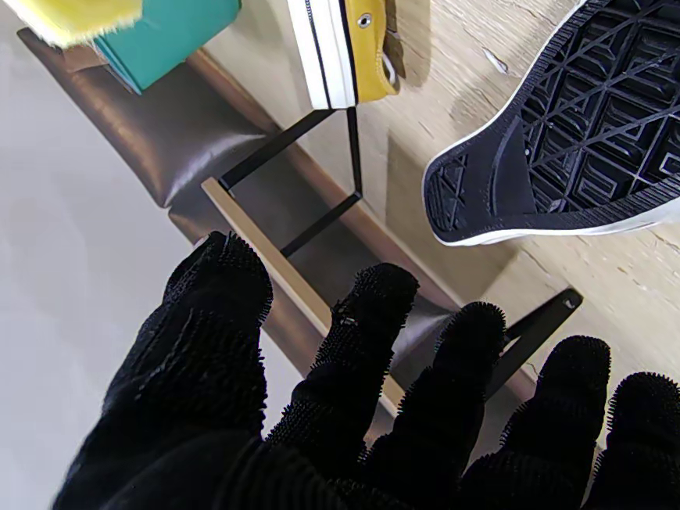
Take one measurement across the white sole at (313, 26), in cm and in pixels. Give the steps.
Actual span ≈ 3.2 cm
Edge pixels: (293, 29), (345, 23)
Span in pixels = sqrt((345 - 293)^2 + (29 - 23)^2) = 52 px
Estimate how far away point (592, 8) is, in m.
0.143
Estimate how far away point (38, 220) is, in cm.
53.9
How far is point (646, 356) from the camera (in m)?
0.306
